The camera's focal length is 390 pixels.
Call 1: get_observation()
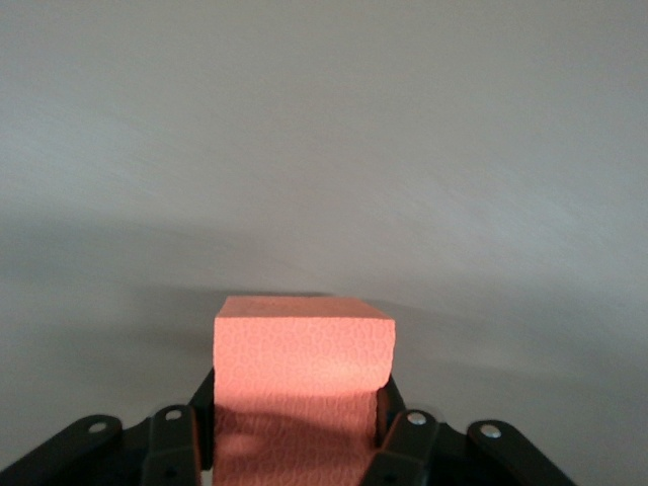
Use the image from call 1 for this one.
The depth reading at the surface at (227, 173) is 202 mm.
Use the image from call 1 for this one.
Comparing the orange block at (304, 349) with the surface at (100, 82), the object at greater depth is the surface at (100, 82).
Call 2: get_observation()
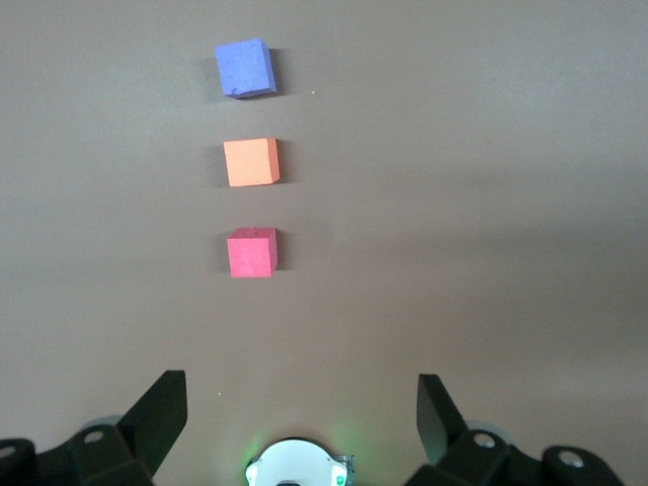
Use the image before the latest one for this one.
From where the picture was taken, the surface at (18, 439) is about 203 mm away.
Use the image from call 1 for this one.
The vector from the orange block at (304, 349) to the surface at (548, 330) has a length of 155 mm.
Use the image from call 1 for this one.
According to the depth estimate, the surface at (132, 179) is 200 mm from the camera.
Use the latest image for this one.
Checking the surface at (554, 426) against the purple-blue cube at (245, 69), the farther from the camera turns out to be the surface at (554, 426).
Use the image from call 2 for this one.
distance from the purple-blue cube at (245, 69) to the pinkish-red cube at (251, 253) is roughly 243 mm
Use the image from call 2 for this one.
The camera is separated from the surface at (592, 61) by 527 mm.
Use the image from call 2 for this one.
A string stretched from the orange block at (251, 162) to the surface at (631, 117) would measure 532 mm.
